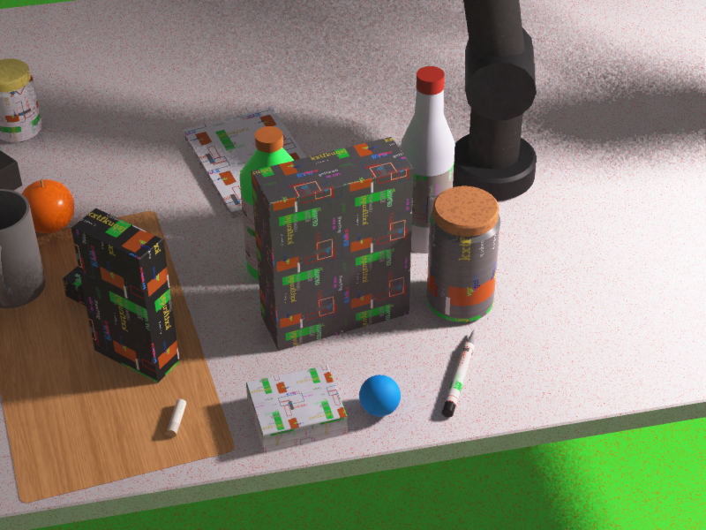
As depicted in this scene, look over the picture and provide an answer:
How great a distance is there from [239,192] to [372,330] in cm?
28.1

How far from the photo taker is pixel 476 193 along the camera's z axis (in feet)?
4.764

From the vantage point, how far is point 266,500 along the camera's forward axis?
2209 millimetres

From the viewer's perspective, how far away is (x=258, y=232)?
1.420m

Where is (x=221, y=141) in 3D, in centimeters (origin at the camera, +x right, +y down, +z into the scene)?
(-16.9, -15.7, 173.9)

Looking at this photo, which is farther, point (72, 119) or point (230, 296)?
point (72, 119)

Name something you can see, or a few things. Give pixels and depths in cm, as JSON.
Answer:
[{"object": "battery", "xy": [176, 418], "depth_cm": 139.3}]

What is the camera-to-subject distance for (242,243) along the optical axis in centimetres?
160.9

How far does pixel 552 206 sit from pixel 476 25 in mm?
258

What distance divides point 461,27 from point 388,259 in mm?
614

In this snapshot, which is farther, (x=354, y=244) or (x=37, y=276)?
(x=37, y=276)

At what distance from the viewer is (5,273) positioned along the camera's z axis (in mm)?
1494

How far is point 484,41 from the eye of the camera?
153.5 cm

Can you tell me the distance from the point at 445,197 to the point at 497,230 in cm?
6.6

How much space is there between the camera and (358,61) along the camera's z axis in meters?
1.890

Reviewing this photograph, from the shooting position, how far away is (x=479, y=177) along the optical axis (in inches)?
64.68

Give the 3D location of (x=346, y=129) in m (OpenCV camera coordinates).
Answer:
(-0.009, -0.176, 1.774)
